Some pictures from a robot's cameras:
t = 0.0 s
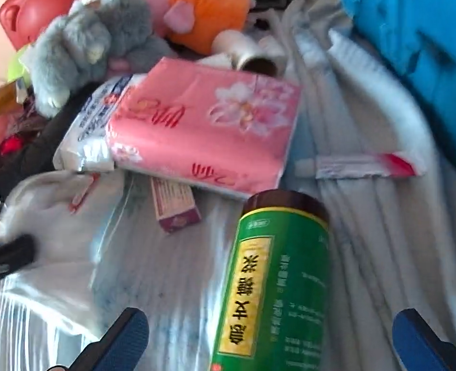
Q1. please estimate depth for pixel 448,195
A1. Roughly 14.8 centimeters

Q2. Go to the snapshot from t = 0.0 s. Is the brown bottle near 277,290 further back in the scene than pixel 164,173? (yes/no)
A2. No

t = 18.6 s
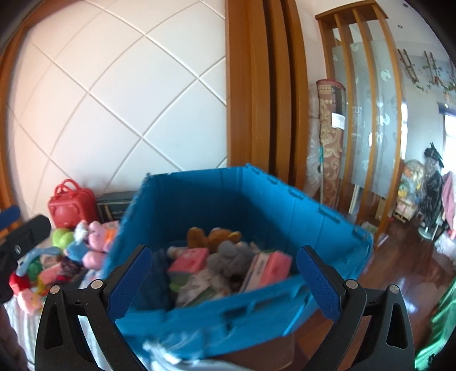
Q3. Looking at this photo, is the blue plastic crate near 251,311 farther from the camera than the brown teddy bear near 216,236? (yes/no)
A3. No

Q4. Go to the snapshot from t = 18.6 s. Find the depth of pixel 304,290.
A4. Roughly 19.0 centimeters

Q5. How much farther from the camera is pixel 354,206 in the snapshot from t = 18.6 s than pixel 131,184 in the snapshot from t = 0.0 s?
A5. 96.3 centimeters

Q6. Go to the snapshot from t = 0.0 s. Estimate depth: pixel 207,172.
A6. Roughly 17.8 centimeters

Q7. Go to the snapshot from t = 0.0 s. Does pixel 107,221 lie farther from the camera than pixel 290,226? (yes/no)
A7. Yes

